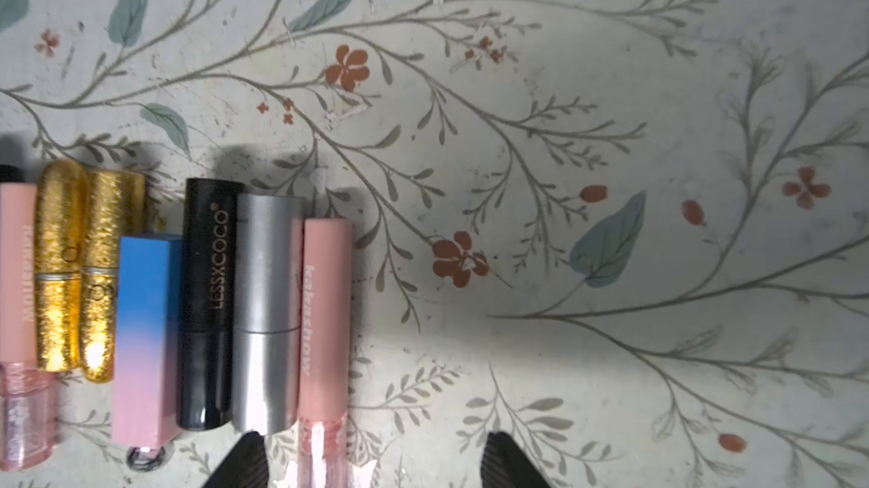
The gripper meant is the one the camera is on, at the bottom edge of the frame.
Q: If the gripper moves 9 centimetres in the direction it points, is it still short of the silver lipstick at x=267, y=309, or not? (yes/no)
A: No.
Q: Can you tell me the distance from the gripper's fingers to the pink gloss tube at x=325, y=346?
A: Around 5 centimetres.
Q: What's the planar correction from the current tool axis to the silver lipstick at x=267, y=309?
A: Left: 4 centimetres and up: 0 centimetres.
